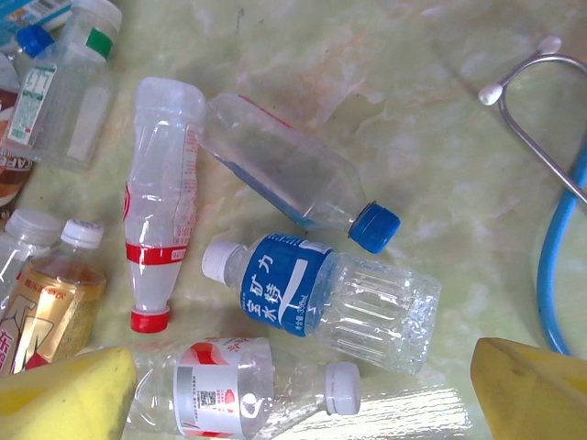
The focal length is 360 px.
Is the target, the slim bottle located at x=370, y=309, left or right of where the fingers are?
right
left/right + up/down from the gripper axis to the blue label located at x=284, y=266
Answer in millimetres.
left by 9, then down by 48
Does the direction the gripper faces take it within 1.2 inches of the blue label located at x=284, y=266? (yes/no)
no
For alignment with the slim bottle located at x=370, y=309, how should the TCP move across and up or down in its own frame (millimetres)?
right by 42, then down by 65
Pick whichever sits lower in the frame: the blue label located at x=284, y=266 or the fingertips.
the fingertips
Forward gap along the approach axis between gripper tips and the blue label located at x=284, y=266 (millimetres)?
123
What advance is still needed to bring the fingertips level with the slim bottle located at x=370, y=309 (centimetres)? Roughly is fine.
10
